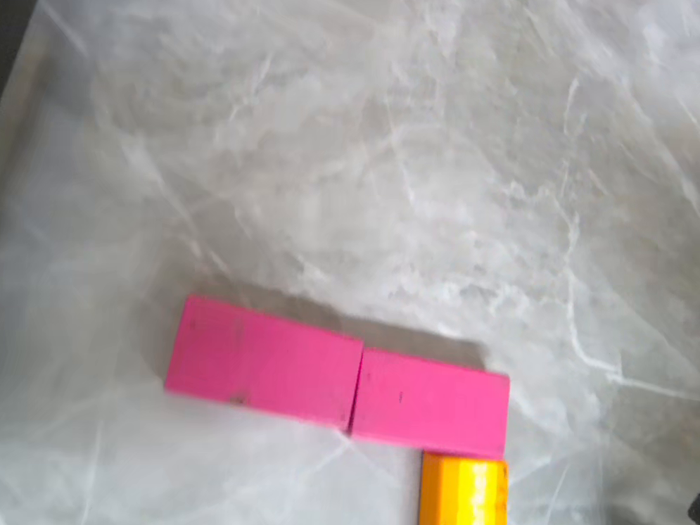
Question: How long is the end magenta block at <247, 359> physically?
Answer: roughly 2.3 in

Question: Need depth of the end magenta block at <247, 359> from the camera.
Answer: roughly 5.8 in

